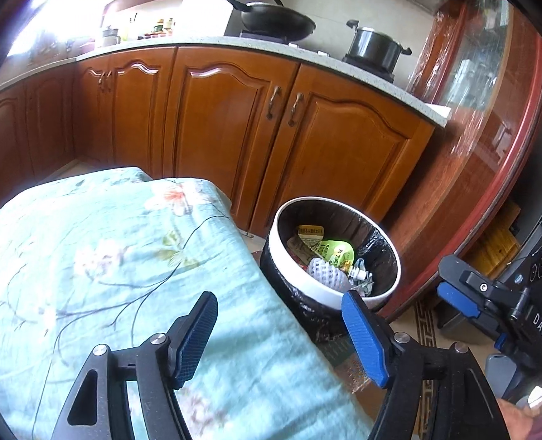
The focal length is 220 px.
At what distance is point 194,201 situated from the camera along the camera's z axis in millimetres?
318

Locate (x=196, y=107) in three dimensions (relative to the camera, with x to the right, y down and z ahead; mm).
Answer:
(-249, -377, 659)

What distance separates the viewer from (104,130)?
2.758ft

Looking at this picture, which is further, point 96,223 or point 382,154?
point 382,154

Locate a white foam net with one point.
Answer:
(326, 273)

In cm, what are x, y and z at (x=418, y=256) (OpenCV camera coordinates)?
(50.5, 12.1, 64.8)

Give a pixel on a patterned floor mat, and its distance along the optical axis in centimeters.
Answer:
(425, 324), 88.3 centimeters

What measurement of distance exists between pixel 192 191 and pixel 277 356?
0.261 m

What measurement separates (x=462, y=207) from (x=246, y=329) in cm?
70.1

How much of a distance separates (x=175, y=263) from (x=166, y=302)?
4.9cm

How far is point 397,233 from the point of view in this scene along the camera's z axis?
0.712m

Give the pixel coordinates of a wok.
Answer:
[276, 16]

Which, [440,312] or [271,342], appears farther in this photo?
[440,312]

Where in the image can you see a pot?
[374, 45]

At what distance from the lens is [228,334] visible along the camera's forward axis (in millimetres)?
179

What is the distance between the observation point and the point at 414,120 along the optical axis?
0.468 meters

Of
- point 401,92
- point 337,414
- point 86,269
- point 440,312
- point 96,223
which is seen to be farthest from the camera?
point 440,312

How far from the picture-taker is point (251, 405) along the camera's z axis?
0.133 meters

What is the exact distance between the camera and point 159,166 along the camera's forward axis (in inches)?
33.11

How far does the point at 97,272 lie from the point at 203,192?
203 mm

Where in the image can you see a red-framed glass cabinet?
(490, 153)

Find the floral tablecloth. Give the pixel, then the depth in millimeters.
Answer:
(98,260), 188 millimeters

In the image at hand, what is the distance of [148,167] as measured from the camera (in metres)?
0.867
